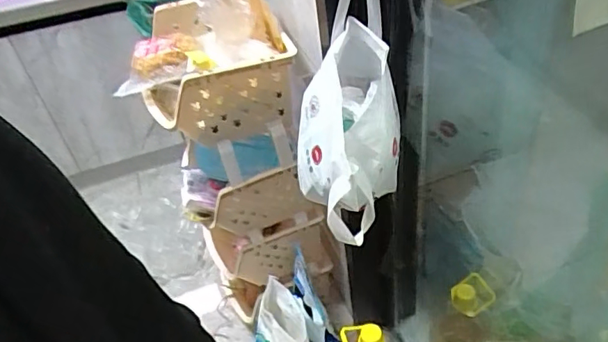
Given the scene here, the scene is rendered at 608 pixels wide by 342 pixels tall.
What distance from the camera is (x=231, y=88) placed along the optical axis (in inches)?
40.46

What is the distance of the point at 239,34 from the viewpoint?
3.496ft

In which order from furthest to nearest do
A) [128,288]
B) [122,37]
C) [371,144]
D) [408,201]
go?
1. [122,37]
2. [408,201]
3. [371,144]
4. [128,288]

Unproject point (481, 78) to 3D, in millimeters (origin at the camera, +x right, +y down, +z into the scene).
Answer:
(305, -159, 876)

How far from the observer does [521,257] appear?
163.5 cm

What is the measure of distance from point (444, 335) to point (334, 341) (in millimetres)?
353

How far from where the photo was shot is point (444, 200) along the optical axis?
147.8cm

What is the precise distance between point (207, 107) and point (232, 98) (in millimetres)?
52

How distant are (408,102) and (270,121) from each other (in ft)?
1.08

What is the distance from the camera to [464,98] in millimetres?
886

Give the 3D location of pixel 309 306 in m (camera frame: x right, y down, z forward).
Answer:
(0.015, 0.334, 1.313)

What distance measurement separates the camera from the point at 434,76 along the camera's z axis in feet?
2.91

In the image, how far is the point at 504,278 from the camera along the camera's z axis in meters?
1.33

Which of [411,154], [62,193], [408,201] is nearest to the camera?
[62,193]

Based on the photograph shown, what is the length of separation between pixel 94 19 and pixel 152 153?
0.62 m

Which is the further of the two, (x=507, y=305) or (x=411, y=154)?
(x=507, y=305)

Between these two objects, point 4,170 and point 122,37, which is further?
point 122,37

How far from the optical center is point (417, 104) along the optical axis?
91.3 centimetres

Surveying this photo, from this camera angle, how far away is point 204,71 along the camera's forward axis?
98.0cm

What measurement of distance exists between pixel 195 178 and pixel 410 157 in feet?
1.94

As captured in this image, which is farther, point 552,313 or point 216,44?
point 552,313

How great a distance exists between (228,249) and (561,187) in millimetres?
1020

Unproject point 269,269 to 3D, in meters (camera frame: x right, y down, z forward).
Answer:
(-0.089, 0.263, 1.429)
